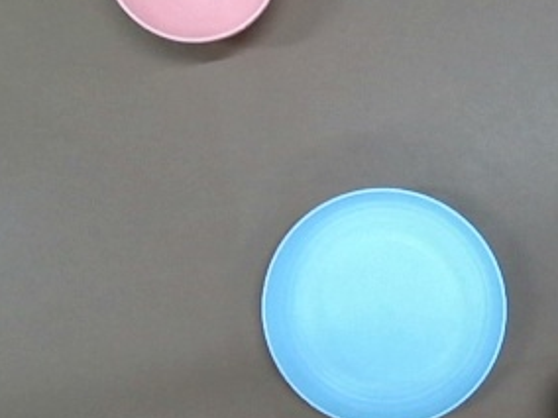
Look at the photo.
Operator: Let me check the distance from pixel x=329, y=320 to pixel x=344, y=55. [cm] Number only.
Robot: 21.8
Operator: what is distance of the light blue plate at x=382, y=309 to the camera
[cm] Number only.
Robot: 62.8
